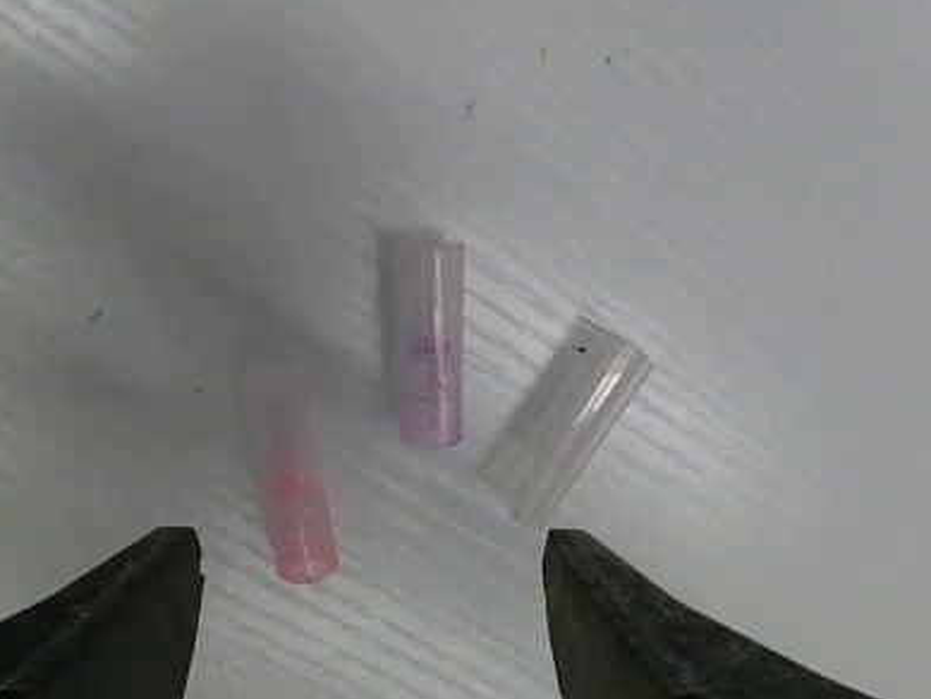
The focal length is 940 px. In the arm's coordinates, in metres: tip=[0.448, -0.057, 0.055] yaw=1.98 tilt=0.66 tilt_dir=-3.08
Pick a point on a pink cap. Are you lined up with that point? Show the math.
Pink cap: pixel (281, 396)
Where the gripper would land if lowered vertically: (330, 482)
Offset right in the image ≈ -0.008 m
Offset up in the image ≈ 0.017 m
Image right, in the arm's axes = (cos(yaw), sin(yaw)) = (cos(1.98), sin(1.98)) = (-0.398, 0.917)
Image up, in the arm's axes = (-sin(yaw), cos(yaw)) = (-0.917, -0.398)
Move = offset right × image right + offset up × image up = -0.008 × (-0.398, 0.917) + 0.017 × (-0.917, -0.398) = (-0.012, -0.014) m
New position = tip + move = (0.448, -0.057) + (-0.012, -0.014) = (0.436, -0.071) m
Distance to move = √((-0.012)² + (-0.014)²) = 0.018 m
Lined up (within 0.02 m)? 0.018 < 0.02, so yes
